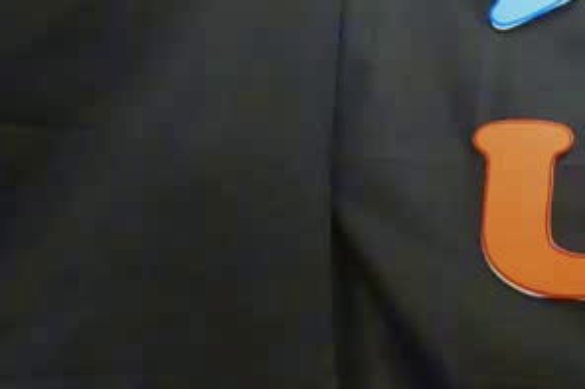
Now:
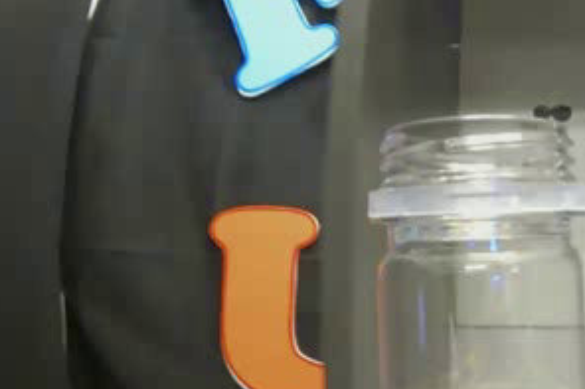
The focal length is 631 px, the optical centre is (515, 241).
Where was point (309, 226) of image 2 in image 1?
[567, 137]
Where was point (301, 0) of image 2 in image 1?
out of view
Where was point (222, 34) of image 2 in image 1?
out of view
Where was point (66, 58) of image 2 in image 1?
out of view
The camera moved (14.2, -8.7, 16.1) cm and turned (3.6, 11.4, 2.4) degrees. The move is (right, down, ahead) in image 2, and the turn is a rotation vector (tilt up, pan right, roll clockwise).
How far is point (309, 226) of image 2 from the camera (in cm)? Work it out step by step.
Match in image 1: (567, 137)
Lens distortion: too large to triangulate
Depth by eye ≈ 72.7 cm
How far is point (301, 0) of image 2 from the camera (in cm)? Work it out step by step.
Match in image 1: out of view, so can't triangulate
Depth by eye ≈ 81.9 cm
